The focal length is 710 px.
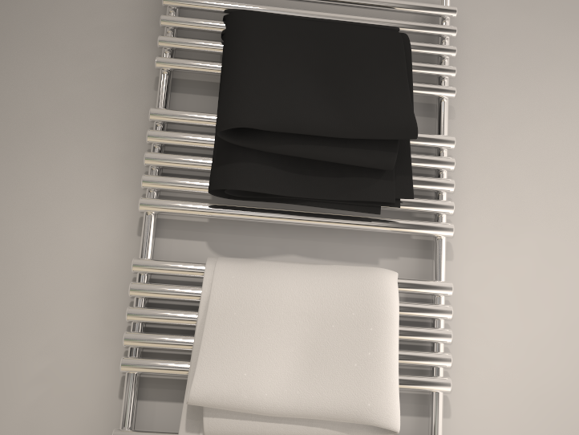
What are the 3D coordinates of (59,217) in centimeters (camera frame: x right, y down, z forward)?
(-34, 0, 106)

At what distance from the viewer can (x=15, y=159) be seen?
3.52 ft

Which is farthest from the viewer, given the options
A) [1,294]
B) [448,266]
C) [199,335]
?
[448,266]

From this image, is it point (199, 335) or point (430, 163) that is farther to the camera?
point (430, 163)

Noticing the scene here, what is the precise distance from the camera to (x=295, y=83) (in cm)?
100

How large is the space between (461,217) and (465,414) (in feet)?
0.98

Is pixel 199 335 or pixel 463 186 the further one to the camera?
pixel 463 186

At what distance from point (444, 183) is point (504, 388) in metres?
0.32

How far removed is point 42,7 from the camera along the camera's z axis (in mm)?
1118

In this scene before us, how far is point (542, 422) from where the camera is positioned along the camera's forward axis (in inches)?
42.6

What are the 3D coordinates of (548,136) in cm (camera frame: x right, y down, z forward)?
(43, -13, 116)

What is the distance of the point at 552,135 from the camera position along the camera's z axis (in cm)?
117

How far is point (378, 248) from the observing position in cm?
110

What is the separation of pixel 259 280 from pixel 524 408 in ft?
1.49

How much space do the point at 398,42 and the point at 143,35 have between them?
402 mm

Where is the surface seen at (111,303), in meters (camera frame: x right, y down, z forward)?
(-0.26, 0.13, 1.05)

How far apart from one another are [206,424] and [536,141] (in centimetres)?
68

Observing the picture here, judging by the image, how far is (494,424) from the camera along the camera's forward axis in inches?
42.3

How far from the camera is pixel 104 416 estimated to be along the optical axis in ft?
3.35

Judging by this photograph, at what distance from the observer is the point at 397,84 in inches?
40.4

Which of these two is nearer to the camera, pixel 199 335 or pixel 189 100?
pixel 199 335

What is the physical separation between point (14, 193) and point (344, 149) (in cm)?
50

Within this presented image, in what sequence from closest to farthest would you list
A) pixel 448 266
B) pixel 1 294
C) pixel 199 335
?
pixel 199 335
pixel 1 294
pixel 448 266
